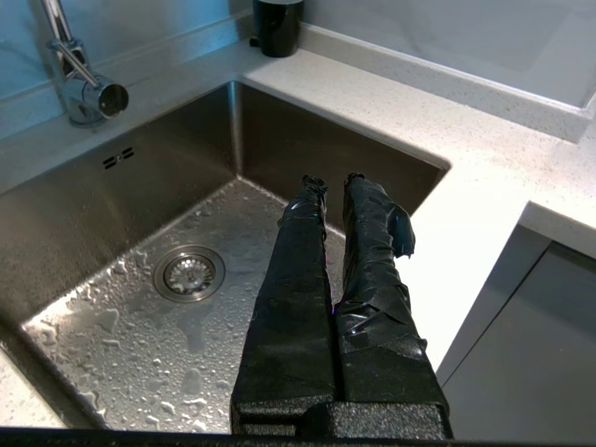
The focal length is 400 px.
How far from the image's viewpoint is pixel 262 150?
0.75 metres

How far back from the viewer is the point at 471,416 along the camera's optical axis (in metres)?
0.87

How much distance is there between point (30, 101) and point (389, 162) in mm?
502

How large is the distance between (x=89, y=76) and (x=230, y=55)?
309 millimetres

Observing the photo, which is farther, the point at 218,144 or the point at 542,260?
the point at 218,144

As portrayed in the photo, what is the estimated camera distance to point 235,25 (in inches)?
30.05

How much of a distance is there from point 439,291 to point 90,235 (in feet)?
1.58

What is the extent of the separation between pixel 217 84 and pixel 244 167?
0.582 ft

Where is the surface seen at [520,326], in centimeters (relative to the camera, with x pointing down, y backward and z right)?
(16.0, -64.3, 34.4)

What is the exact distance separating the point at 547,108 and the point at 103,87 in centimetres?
59.6

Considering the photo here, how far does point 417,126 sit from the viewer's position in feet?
1.98

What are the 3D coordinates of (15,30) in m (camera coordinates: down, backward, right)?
(-0.237, -0.491, -0.347)

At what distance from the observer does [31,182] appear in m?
0.48

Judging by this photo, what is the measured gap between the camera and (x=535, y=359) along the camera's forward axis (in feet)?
2.18

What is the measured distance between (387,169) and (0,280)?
1.787 ft

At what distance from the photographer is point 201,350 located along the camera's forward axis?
562mm

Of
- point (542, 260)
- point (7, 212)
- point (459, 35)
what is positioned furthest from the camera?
point (459, 35)

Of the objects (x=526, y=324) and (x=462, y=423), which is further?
(x=462, y=423)

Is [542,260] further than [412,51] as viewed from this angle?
No

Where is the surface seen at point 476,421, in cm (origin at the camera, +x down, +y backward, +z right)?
(42.0, -86.9, 37.6)

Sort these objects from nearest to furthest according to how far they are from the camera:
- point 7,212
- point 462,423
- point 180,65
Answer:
point 7,212 → point 180,65 → point 462,423

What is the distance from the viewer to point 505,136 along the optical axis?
1.945 feet

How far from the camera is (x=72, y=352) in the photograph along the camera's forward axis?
0.54 meters
